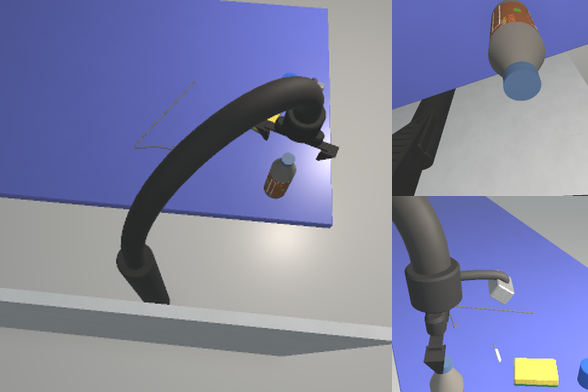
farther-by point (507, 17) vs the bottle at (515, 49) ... 1.6 inches.
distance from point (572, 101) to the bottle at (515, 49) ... 19.1 inches.
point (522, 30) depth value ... 6.5 inches.
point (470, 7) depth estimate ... 10.5 inches.
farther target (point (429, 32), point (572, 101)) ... Point (572, 101).
